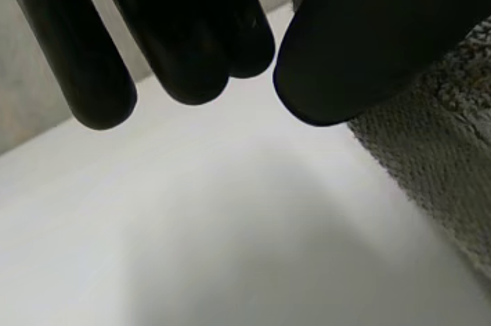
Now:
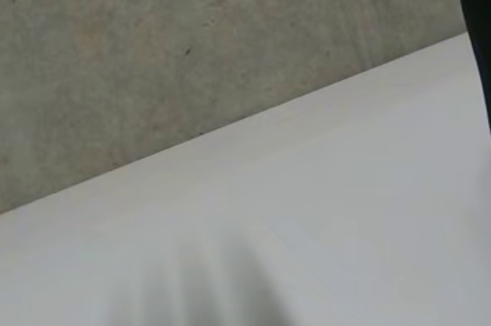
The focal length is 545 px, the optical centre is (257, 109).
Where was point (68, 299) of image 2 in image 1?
[130, 224]
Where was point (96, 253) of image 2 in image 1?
[149, 169]
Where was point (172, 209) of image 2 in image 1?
[230, 109]
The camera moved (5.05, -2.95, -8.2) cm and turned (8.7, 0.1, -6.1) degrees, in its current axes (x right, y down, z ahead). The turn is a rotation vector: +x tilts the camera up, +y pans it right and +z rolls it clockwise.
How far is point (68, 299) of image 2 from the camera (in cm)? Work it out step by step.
In image 1: (130, 224)
Lens distortion: small
Corrected for the turn = (130, 224) rotated by (-8.7, -0.1, 6.1) degrees = (107, 299)
Parallax in x = 107 - 68 = 39 px
Pixels from centre = 107 - 257 = -150 px
Depth = (focal length * move right - pixels from centre * move ahead) / parallax = (545 * 5.05 - (-150) * (-8.2)) / 39 = (2752.25 - 1230) / 39 = 1522.25 / 39 = 39.0 cm
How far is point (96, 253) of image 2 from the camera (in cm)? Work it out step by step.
In image 1: (149, 169)
Lens distortion: small
Corrected for the turn = (149, 169) rotated by (-8.7, -0.1, 6.1) degrees = (135, 242)
Parallax in x = 135 - 96 = 39 px
Pixels from centre = 135 - 257 = -122 px
Depth = (focal length * move right - pixels from centre * move ahead) / parallax = (545 * 5.05 - (-122) * (-8.2)) / 39 = (2752.25 - 1000.4) / 39 = 1751.85 / 39 = 44.9 cm
